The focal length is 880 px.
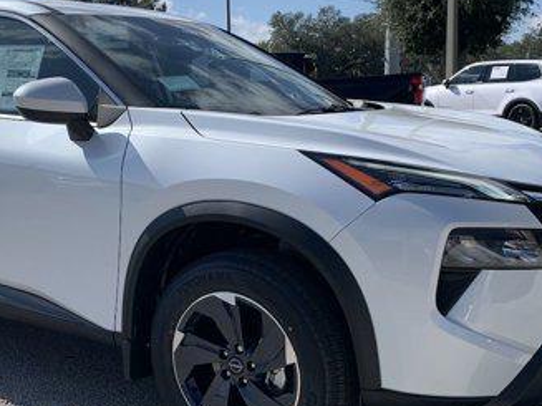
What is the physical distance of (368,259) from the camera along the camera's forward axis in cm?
280

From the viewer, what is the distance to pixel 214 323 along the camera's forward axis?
3149mm

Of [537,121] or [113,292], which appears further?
[537,121]

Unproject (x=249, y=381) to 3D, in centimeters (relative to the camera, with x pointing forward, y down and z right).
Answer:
(310, 63, -8)

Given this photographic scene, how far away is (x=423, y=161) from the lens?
9.49 ft

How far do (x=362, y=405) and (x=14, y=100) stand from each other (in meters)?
1.77

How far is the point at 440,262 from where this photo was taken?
2737 millimetres

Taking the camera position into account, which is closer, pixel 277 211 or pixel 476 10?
pixel 277 211

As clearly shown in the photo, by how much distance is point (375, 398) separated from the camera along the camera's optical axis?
287 centimetres

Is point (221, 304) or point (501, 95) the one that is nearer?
point (221, 304)

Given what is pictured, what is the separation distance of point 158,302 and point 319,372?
0.75 metres

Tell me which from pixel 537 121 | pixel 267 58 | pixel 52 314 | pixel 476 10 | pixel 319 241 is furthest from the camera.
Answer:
pixel 476 10

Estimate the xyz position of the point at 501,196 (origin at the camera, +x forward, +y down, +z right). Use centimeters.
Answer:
(283, -2, 71)

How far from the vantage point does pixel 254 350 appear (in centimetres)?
306

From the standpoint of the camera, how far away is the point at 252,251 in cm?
314

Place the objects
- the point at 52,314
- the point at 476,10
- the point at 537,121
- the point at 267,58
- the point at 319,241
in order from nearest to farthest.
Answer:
1. the point at 319,241
2. the point at 52,314
3. the point at 267,58
4. the point at 537,121
5. the point at 476,10

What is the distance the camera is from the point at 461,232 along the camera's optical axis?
9.05 ft

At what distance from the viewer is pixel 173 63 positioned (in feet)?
12.4

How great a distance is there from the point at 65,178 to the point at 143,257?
1.58ft

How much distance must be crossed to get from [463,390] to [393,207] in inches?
23.8

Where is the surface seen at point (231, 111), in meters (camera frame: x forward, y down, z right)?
(3.51, -0.36, -0.16)

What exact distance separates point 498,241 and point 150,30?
1987 millimetres

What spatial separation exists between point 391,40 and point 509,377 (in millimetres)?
26887
